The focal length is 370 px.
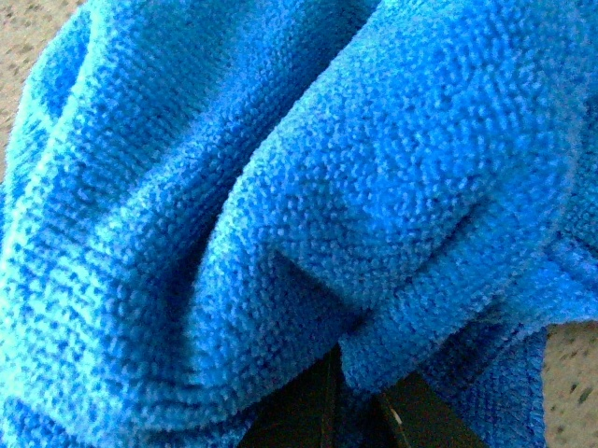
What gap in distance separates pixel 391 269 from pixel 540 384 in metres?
0.069

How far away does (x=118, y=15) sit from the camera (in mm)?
68

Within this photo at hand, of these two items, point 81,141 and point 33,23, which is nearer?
point 81,141

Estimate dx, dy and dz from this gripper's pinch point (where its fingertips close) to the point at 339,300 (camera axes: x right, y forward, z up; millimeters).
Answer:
(0, -33, 9)

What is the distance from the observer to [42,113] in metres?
0.074

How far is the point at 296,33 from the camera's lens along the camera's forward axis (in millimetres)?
80

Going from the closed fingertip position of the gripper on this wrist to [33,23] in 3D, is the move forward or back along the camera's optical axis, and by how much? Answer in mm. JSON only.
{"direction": "forward", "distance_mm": 39}

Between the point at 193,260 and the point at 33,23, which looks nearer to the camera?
the point at 193,260

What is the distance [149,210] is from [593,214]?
83 mm

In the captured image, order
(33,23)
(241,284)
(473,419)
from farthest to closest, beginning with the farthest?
(33,23) > (473,419) > (241,284)

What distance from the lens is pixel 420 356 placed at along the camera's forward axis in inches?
2.64

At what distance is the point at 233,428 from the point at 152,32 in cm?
7.5

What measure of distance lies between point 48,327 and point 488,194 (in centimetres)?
7.1

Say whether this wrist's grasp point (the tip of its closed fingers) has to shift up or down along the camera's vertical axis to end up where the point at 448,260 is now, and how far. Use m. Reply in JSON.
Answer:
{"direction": "up", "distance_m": 0.017}

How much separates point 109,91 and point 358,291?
0.056 metres

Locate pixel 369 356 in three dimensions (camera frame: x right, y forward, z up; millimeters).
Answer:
(13, 69, -24)

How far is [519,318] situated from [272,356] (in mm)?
58

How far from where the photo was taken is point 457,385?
0.296ft

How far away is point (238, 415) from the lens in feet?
0.213

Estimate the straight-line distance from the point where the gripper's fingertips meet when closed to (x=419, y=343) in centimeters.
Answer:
3.7

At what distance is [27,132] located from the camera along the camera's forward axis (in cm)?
7.4

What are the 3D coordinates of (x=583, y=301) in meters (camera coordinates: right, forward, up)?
(0.057, 0.074, -0.015)

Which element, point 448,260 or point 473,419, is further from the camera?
point 473,419

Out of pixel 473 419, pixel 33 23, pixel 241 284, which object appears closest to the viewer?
pixel 241 284

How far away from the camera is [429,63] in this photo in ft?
0.185

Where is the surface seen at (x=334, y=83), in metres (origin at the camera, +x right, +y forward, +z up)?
(0.006, 0.061, 0.024)

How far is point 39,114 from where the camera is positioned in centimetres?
7.4
